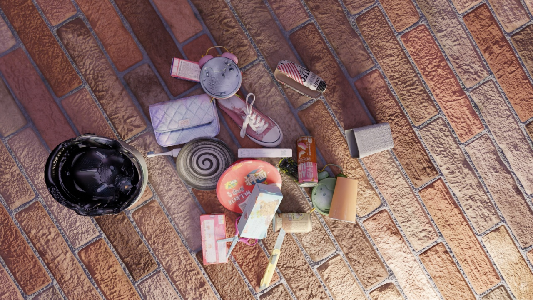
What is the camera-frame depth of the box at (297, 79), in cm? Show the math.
Edges: (276, 66), (324, 92)
Actual span across the line of sight: about 16.5 cm
Apparent span = sqrt((324 - 276)^2 + (92 - 66)^2) = 55 px
Focal length: about 380 px
Distance from the camera = focal length * actual span / apparent span = 380 * 16.5 / 55 = 114.0 cm
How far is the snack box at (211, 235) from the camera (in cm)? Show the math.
Edges: (212, 213), (216, 263)
Actual span across the line of sight: about 15.4 cm
Apparent span = sqrt((216 - 212)^2 + (263 - 213)^2) = 50 px
Distance from the camera = focal length * actual span / apparent span = 380 * 15.4 / 50 = 117.0 cm
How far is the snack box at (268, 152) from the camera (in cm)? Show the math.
Edges: (237, 152), (292, 152)
Actual span across the line of sight: about 16.5 cm
Apparent span = 292 - 237 = 55 px
Distance from the camera = focal length * actual span / apparent span = 380 * 16.5 / 55 = 114.0 cm
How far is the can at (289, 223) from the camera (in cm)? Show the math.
Edges: (272, 223), (312, 223)
Actual span across the line of sight: about 12.1 cm
Apparent span = 312 - 272 = 40 px
Distance from the camera = focal length * actual span / apparent span = 380 * 12.1 / 40 = 115.0 cm
